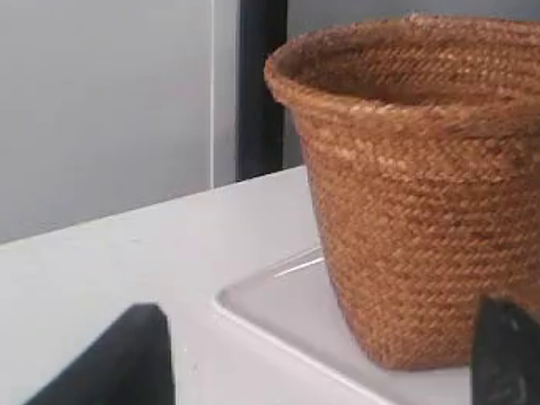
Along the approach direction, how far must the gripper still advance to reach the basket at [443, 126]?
350 mm

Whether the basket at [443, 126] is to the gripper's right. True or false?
true

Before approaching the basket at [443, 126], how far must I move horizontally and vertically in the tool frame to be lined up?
right 81 mm, down 81 mm

